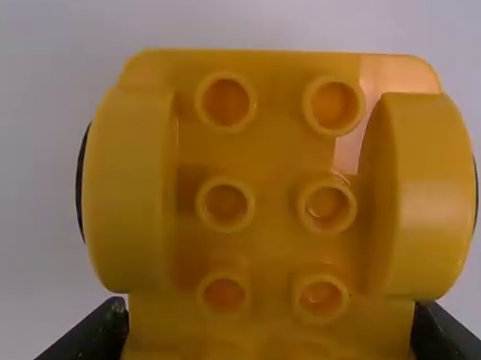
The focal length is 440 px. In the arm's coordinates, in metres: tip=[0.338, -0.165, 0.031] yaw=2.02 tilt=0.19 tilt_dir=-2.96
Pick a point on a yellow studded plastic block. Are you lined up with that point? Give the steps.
Yellow studded plastic block: pixel (274, 254)
Where the gripper would land: (260, 324)
Gap right in the picture ~ 0.002 m
Gap up in the picture ~ 0.025 m
Picture right, in the arm's axes = (cos(yaw), sin(yaw)) = (cos(2.02), sin(2.02)) = (-0.434, 0.901)
Picture up, in the arm's axes = (-sin(yaw), cos(yaw)) = (-0.901, -0.434)
Move = gap right * picture right + gap up * picture up = 0.002 * (-0.434, 0.901) + 0.025 * (-0.901, -0.434) = (-0.023, -0.009) m
Goal = tip + move = (0.338, -0.165) + (-0.023, -0.009) = (0.315, -0.174) m
Distance to move = sqrt((-0.023)**2 + (-0.009)**2) = 0.025 m
Lined up (within 0.02 m)? 0.025 >= 0.02, so no
